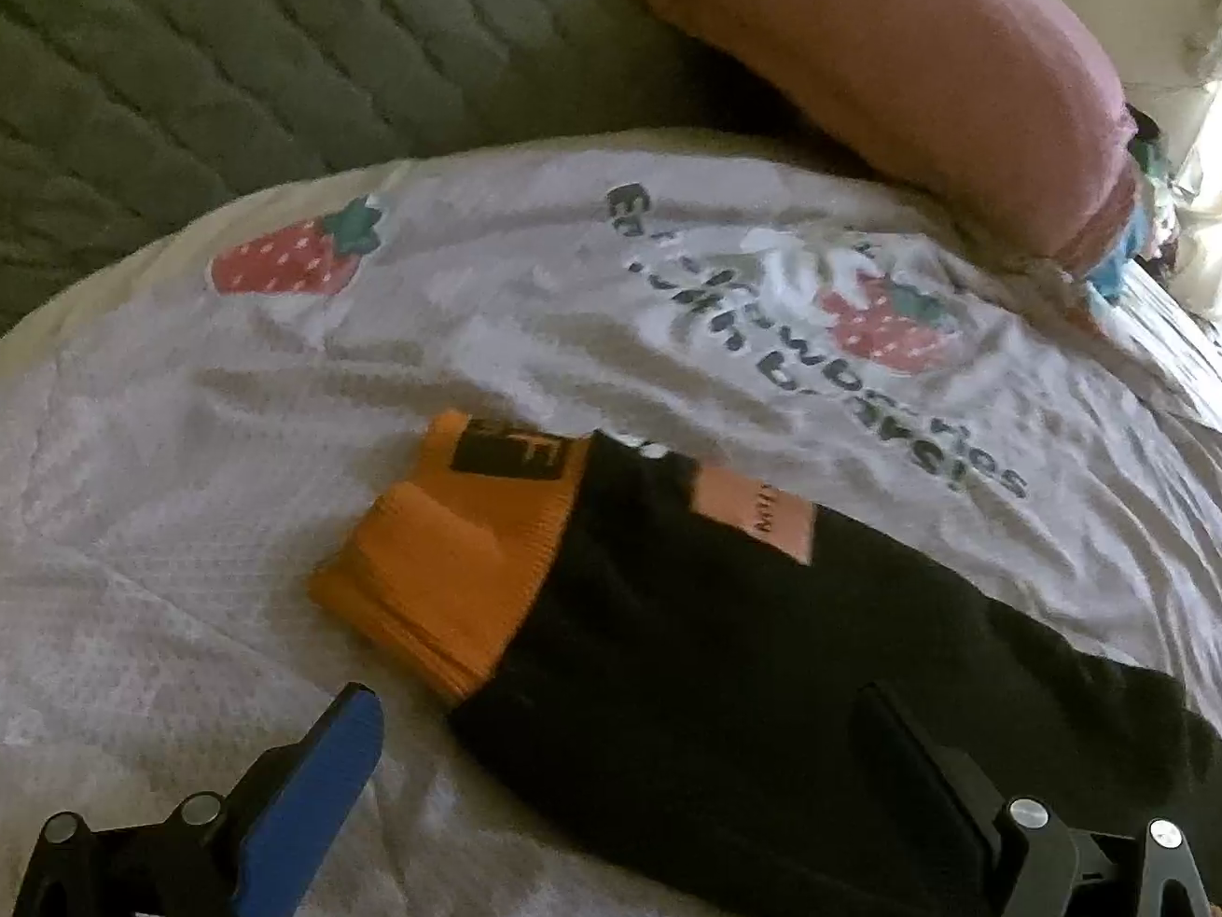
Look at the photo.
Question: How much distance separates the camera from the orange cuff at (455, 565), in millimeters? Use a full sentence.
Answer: The orange cuff at (455, 565) lies at roughly 137 mm from the camera.

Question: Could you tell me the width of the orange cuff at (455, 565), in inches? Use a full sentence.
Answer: For the orange cuff at (455, 565), the width is 1.8 in.

